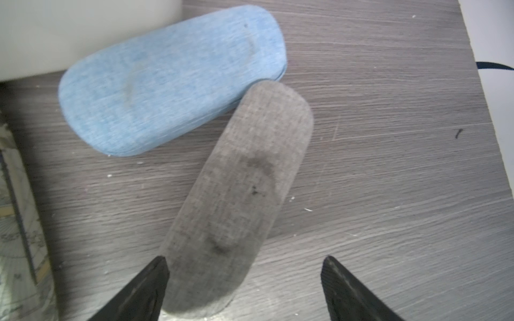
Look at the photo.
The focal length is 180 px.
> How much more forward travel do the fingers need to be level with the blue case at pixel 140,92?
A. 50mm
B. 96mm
A
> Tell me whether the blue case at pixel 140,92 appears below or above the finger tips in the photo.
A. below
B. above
B
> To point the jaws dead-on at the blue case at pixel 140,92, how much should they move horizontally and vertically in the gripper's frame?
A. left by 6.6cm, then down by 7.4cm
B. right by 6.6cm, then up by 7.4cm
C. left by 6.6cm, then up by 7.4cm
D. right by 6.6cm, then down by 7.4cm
C
